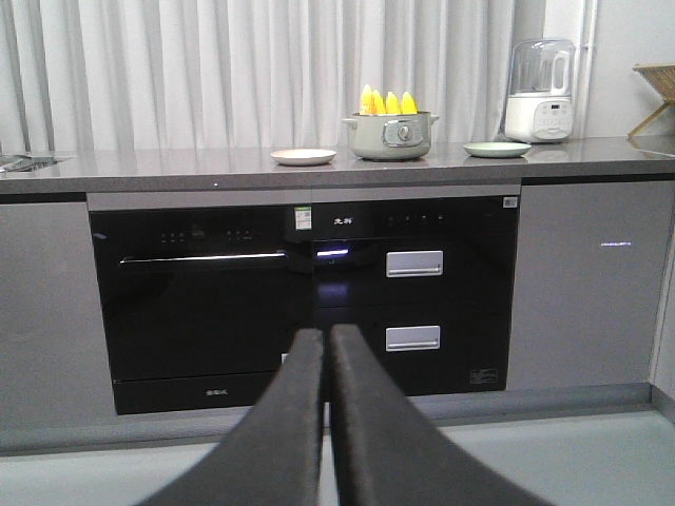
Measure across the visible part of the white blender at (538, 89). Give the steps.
True size ≈ 23.2 cm
Opposite edges: (507, 89), (572, 91)
Apparent size = √((572 − 507)² + (91 − 89)²) = 65 px
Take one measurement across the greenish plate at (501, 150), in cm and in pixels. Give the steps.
True size ≈ 17.9 cm
Opposite edges: (465, 150), (528, 150)
Apparent size = 528 − 465 = 63 px
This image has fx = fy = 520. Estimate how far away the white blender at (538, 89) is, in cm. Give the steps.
Distance = focal length × true size ÷ apparent size = 520 × 23.2 ÷ 65 = 185.6 cm
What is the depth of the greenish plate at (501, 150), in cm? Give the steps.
Distance = focal length × true size ÷ apparent size = 520 × 17.9 ÷ 63 = 147.7 cm
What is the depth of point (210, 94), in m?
1.935
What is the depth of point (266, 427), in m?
0.077
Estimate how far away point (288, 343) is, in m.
1.533
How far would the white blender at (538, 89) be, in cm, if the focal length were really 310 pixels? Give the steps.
Distance = focal length × true size ÷ apparent size = 310 × 23.2 ÷ 65 = 110.6 cm
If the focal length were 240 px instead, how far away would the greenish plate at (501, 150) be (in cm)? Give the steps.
Distance = focal length × true size ÷ apparent size = 240 × 17.9 ÷ 63 = 68.2 cm
